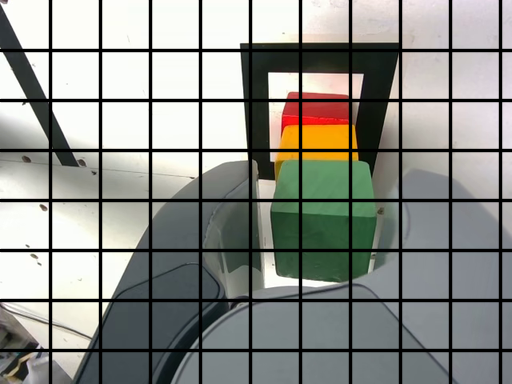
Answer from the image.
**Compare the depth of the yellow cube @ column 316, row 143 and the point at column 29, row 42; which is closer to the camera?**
yellow cube @ column 316, row 143

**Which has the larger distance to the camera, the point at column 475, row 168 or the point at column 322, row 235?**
point at column 475, row 168

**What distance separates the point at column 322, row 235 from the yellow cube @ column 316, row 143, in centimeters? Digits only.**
6.3

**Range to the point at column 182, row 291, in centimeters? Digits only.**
7.0

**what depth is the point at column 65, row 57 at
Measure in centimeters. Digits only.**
23.2

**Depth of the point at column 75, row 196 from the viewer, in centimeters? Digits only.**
32.8

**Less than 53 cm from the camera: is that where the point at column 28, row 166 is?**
Yes.

